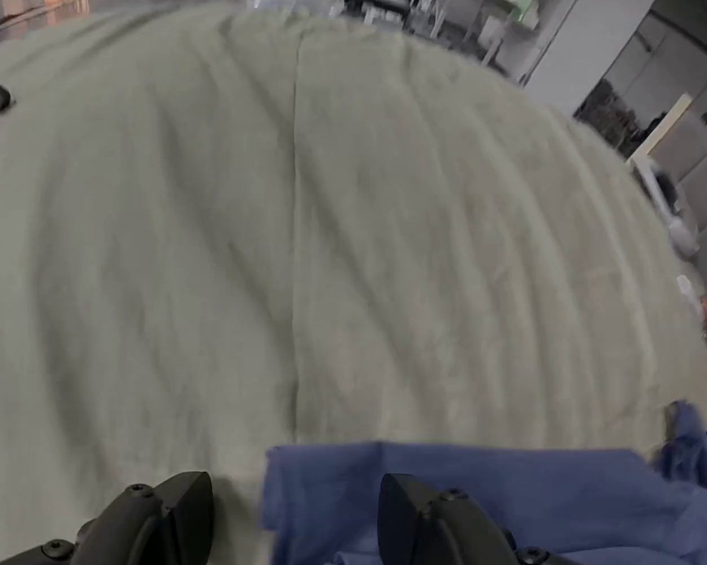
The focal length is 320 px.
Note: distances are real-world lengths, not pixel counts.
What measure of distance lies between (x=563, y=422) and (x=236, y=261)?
0.169 metres

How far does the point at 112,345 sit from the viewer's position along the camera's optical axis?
0.086 metres

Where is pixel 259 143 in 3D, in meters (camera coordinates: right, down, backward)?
(-0.048, -0.077, -0.162)

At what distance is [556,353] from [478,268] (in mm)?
64

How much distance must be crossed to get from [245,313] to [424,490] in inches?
3.41

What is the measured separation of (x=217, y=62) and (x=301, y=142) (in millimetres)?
137

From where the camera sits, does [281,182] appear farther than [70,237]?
Yes

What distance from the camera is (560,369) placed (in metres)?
0.149

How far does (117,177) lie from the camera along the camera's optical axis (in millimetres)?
122

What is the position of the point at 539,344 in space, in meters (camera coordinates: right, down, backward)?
(0.099, 0.028, -0.152)

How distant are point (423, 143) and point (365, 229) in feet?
0.376

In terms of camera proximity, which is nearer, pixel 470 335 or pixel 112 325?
pixel 112 325

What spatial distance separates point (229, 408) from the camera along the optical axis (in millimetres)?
89

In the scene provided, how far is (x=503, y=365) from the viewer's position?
0.444 ft

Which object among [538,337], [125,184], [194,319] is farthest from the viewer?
[538,337]

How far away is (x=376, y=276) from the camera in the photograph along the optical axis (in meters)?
0.136

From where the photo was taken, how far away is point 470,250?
17.0 centimetres

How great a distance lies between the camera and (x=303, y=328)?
11.2 centimetres

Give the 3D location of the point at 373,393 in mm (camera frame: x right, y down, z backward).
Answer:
(8, 39, -110)

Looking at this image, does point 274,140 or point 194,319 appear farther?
point 274,140

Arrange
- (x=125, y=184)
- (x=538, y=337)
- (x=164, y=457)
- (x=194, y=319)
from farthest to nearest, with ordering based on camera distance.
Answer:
(x=538, y=337)
(x=125, y=184)
(x=194, y=319)
(x=164, y=457)

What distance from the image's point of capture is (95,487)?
70 mm

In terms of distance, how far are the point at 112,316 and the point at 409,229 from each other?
0.445 ft
